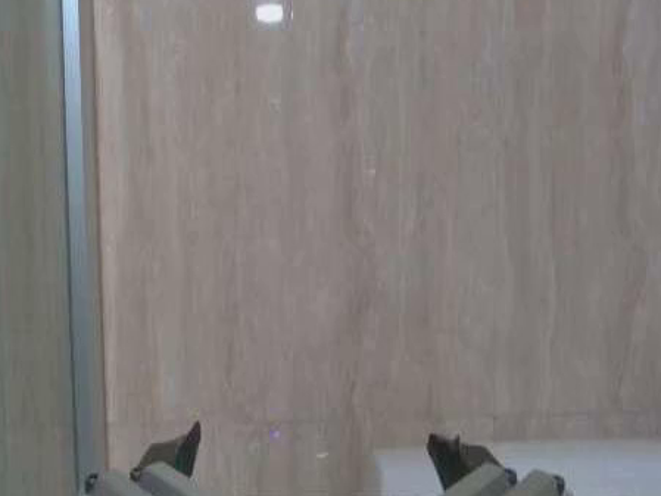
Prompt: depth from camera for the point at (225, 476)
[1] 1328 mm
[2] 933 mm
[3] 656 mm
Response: [3] 656 mm

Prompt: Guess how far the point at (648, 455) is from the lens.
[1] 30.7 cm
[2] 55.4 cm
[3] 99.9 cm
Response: [2] 55.4 cm

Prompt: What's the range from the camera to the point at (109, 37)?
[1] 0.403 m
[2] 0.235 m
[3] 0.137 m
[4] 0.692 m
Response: [4] 0.692 m

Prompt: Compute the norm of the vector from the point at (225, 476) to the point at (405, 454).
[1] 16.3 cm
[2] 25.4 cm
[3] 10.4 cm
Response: [2] 25.4 cm

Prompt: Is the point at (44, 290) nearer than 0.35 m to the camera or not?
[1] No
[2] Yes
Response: [1] No

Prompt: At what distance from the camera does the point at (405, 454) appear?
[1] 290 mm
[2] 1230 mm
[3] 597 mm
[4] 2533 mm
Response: [3] 597 mm

